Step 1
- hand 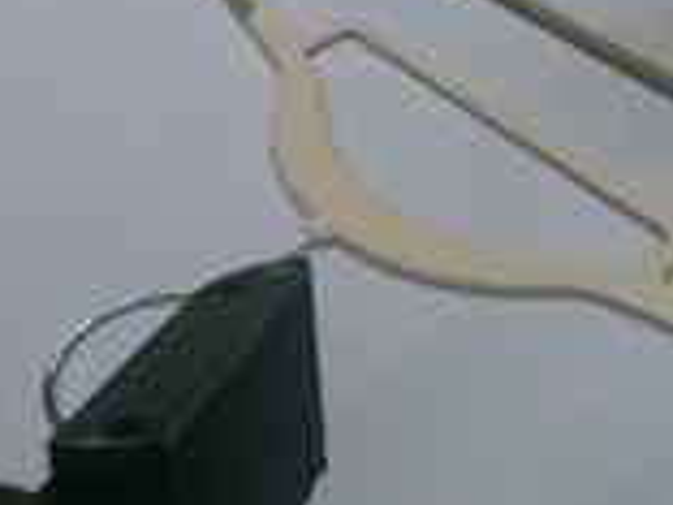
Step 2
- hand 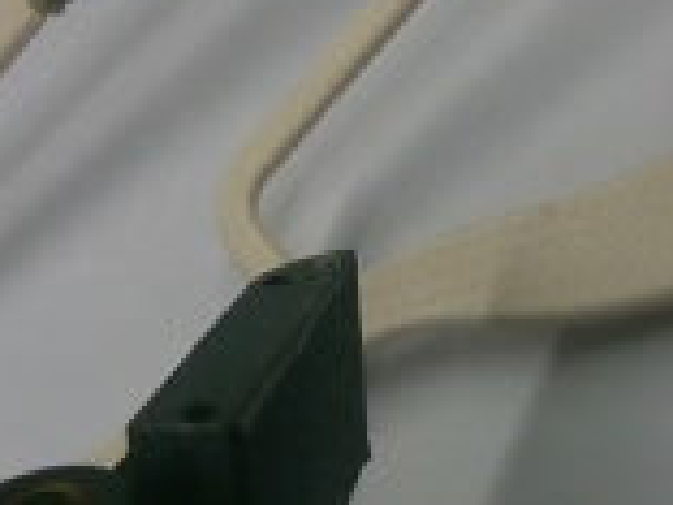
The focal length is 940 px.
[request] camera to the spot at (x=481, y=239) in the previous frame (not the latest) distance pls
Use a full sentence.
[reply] The image puts the spot at (x=481, y=239) in the previous frame (not the latest) at a depth of 25.7 cm.
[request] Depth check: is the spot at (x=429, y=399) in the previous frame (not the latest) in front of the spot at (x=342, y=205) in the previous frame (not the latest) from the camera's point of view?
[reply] yes
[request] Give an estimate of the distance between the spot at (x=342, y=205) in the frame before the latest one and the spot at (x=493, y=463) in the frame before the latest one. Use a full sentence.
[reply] The spot at (x=342, y=205) in the frame before the latest one and the spot at (x=493, y=463) in the frame before the latest one sit about 9.4 cm from each other.
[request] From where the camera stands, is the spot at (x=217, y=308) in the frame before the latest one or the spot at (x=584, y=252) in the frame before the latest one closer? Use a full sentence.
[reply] Between the spot at (x=217, y=308) in the frame before the latest one and the spot at (x=584, y=252) in the frame before the latest one, the one closer to the camera is the spot at (x=217, y=308) in the frame before the latest one.
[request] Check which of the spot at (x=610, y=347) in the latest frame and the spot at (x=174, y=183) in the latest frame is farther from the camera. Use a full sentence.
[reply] Given the spot at (x=610, y=347) in the latest frame and the spot at (x=174, y=183) in the latest frame, the farther one from the lens is the spot at (x=174, y=183) in the latest frame.
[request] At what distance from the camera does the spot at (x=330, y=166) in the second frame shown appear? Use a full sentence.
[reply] The estimated depth of the spot at (x=330, y=166) in the second frame shown from the camera is 15.8 cm.
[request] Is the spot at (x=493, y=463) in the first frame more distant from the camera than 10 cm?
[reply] yes
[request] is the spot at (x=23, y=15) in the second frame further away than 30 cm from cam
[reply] no
